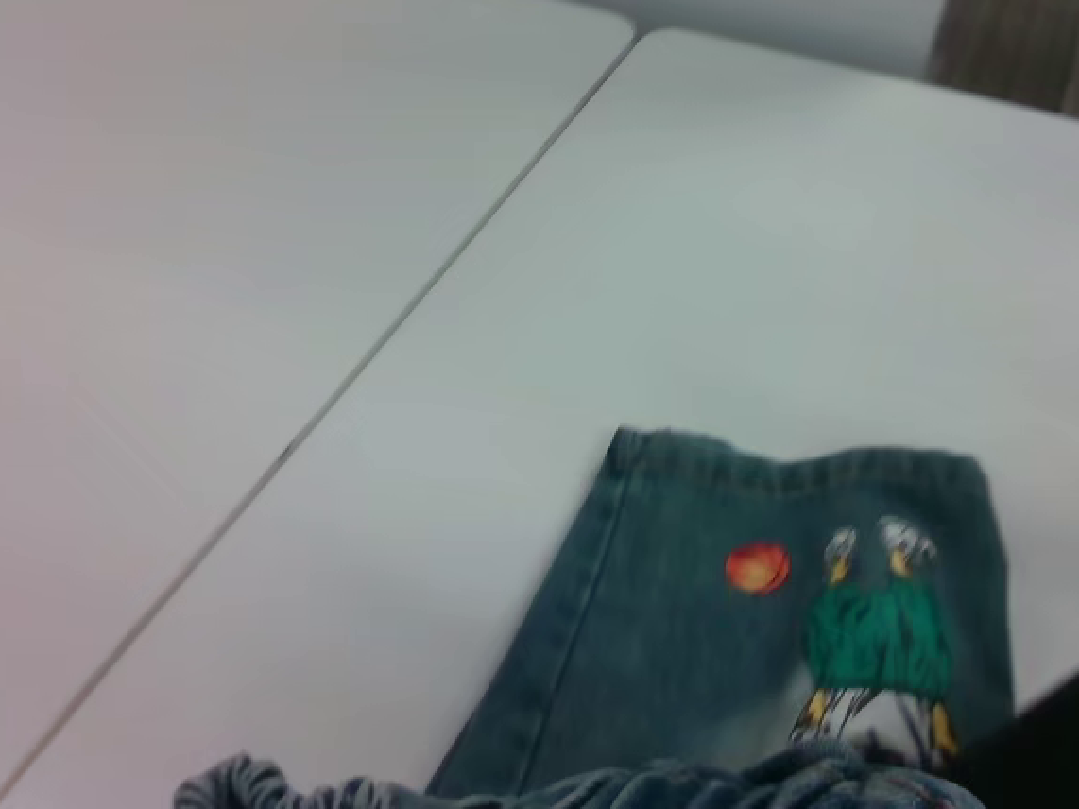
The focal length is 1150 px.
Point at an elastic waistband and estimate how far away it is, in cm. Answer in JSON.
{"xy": [666, 454], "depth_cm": 53.5}
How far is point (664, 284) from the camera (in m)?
0.630
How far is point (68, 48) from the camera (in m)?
0.798
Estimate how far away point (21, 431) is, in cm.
54.4
